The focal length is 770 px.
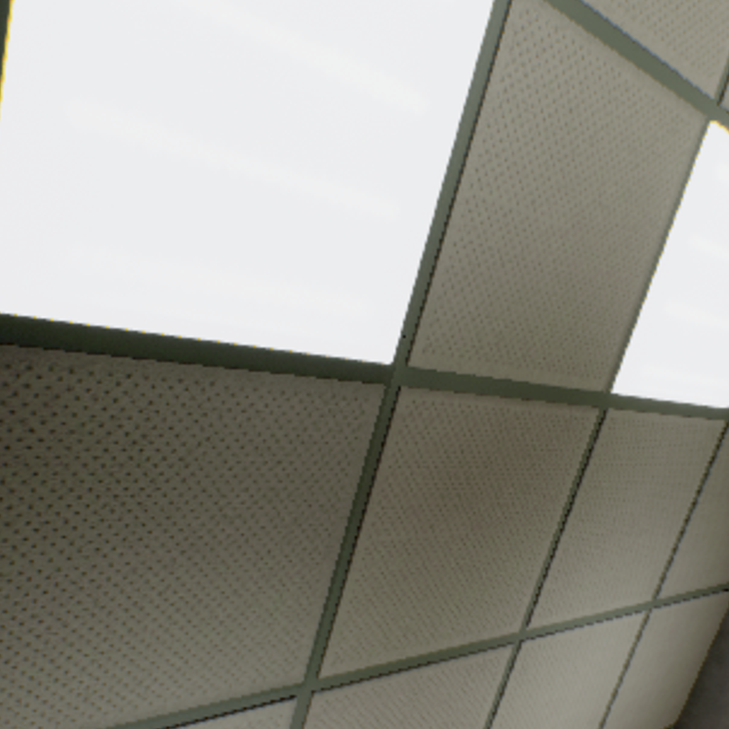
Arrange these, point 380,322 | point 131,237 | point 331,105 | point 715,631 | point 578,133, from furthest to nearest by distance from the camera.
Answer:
1. point 715,631
2. point 578,133
3. point 380,322
4. point 331,105
5. point 131,237

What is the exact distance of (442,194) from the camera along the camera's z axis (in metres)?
2.01

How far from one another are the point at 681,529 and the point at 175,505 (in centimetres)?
257

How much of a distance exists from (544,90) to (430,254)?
520mm

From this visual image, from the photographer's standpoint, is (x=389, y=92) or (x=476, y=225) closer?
(x=389, y=92)

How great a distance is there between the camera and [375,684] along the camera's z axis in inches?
96.7

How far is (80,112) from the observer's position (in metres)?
1.49

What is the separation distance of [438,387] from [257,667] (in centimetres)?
94

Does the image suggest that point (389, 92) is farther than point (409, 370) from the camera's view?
No

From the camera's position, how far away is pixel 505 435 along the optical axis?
243 cm

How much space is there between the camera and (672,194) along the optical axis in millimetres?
2528

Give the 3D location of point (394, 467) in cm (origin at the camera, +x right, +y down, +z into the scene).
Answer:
(10, 30, 219)

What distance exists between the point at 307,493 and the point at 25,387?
736mm

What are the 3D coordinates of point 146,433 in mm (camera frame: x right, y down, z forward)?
(-454, 159, 1732)

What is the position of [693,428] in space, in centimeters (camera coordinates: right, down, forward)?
(142, 28, 315)

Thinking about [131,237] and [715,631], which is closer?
[131,237]

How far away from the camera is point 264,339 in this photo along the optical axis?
5.99 feet

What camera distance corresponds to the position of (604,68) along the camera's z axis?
2.17m

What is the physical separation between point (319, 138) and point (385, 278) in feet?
1.21

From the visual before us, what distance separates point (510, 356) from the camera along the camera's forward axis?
2323 mm

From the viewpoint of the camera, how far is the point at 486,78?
6.47 ft

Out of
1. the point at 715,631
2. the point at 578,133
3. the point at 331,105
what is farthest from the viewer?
the point at 715,631

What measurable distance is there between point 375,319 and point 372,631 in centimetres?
102
